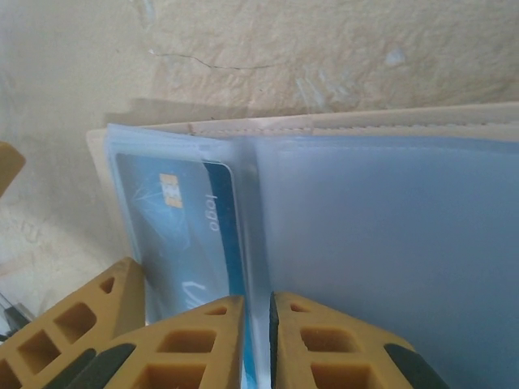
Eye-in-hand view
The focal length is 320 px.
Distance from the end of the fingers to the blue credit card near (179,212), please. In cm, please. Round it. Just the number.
4
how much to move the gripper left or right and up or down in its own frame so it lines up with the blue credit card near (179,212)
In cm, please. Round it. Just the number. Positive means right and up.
[-3, 2]
